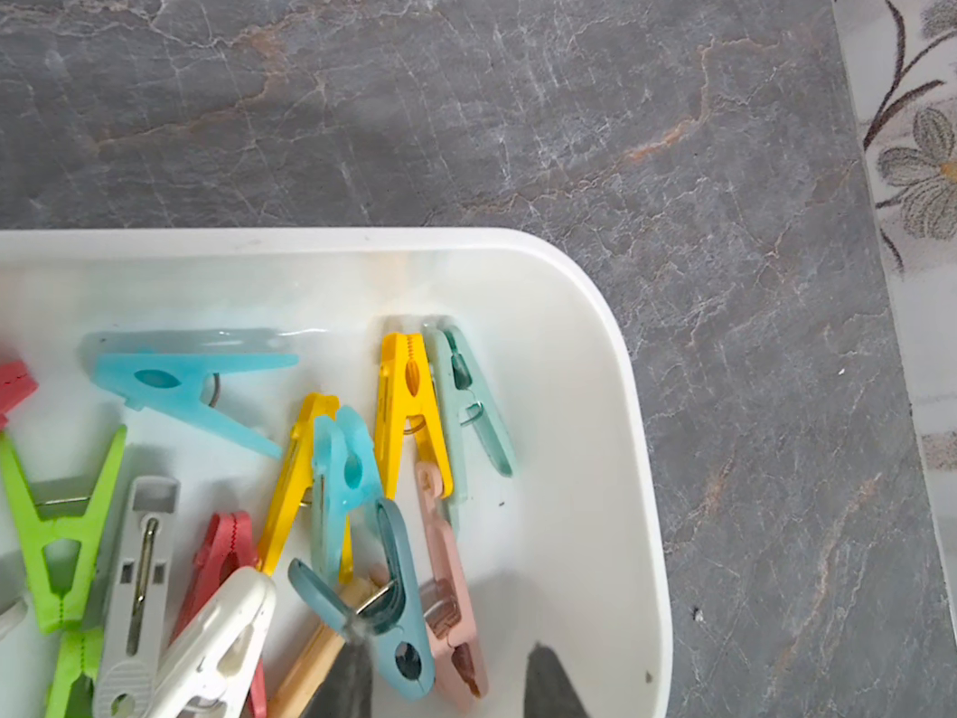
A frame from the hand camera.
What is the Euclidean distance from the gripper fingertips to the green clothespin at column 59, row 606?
roughly 11.1 cm

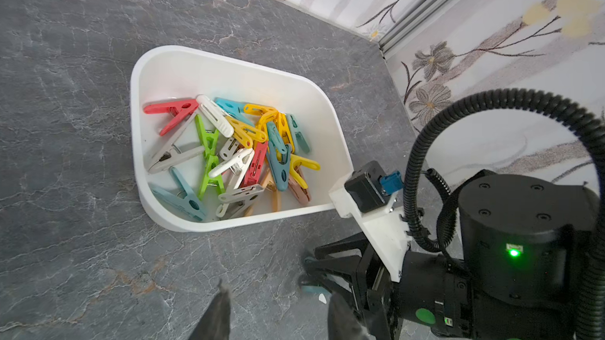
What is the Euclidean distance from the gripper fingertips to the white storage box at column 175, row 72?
roughly 23.3 cm

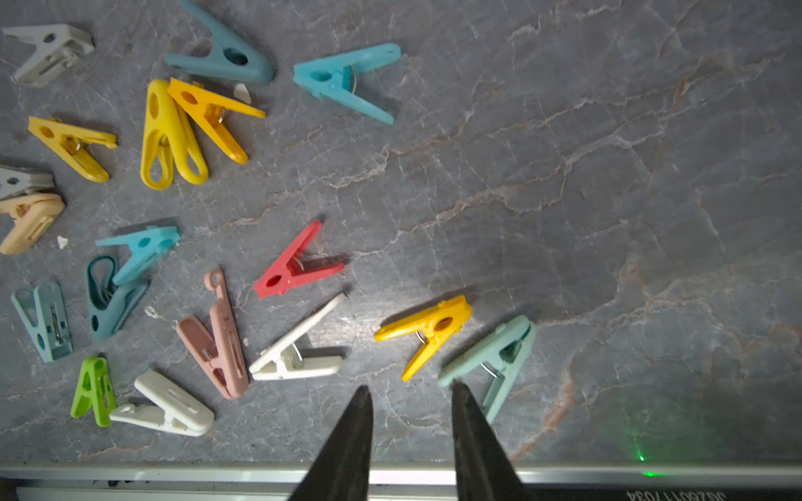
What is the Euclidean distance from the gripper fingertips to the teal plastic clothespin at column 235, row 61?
roughly 18.1 cm

